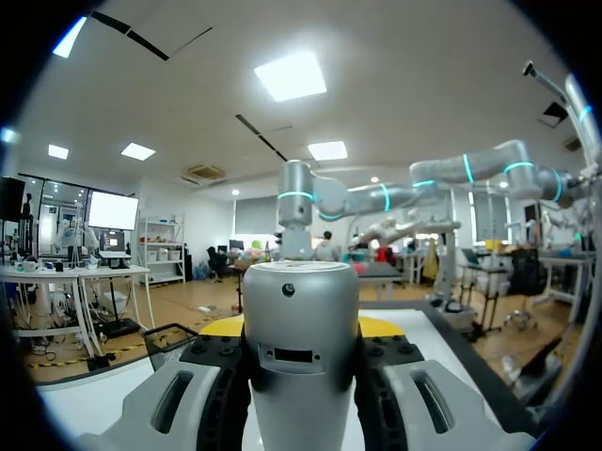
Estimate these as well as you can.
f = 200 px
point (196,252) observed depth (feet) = 16
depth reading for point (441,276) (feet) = 6
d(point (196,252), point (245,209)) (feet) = 7
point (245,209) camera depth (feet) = 19
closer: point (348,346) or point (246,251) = point (348,346)
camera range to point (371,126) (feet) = 8
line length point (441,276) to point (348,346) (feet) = 8
